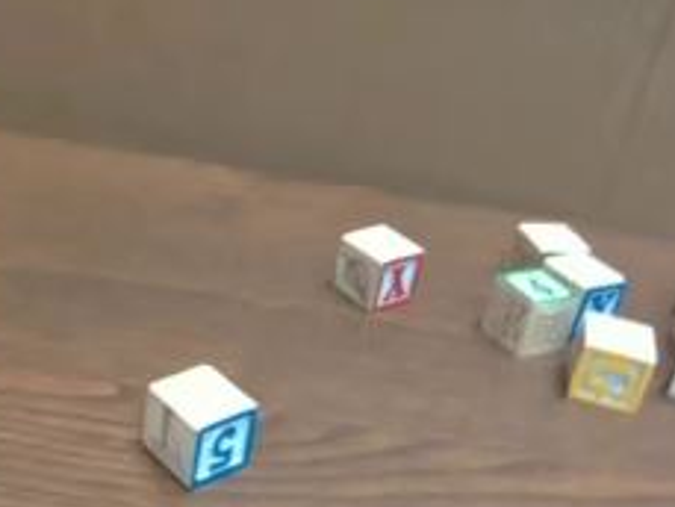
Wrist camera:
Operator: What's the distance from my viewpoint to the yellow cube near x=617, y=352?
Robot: Close to 41.9 cm.
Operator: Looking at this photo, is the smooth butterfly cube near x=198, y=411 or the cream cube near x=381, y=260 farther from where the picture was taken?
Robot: Probably the cream cube.
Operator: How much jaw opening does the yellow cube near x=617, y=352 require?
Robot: Maybe 3.5 cm.
